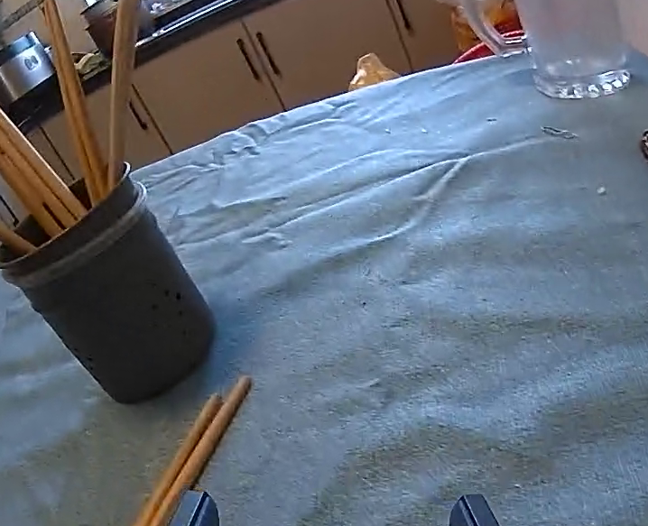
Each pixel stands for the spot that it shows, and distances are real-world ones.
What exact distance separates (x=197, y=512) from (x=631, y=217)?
0.805ft

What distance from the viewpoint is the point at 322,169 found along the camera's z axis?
1.373 ft

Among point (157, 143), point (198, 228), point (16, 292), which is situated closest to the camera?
point (198, 228)

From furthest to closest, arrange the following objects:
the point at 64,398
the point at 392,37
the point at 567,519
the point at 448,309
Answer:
the point at 392,37
the point at 64,398
the point at 448,309
the point at 567,519

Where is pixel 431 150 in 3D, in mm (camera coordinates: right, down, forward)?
(74, -80, 378)

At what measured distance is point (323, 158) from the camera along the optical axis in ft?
1.431

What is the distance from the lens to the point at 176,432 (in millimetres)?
246

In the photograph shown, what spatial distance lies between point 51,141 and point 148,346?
1.597 m

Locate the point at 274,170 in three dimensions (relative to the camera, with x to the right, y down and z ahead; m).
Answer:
(-0.040, -0.076, 0.450)

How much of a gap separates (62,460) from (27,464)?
3.2 centimetres

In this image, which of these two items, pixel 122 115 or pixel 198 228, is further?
pixel 198 228

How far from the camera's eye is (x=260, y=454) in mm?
217

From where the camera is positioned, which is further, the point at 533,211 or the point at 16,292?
the point at 16,292

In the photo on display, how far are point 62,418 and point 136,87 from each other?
4.594 feet

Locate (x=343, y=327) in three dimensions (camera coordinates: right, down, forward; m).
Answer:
(0.009, 0.031, 0.263)

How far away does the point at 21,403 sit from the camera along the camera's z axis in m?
0.320

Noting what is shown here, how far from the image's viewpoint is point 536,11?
0.367 metres

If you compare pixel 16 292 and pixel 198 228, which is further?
pixel 16 292

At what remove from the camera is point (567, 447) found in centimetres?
16.8

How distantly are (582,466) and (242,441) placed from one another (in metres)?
0.139

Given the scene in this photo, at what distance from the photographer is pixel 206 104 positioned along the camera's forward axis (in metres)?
1.518

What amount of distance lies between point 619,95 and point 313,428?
0.333 metres

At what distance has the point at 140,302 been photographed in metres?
0.252
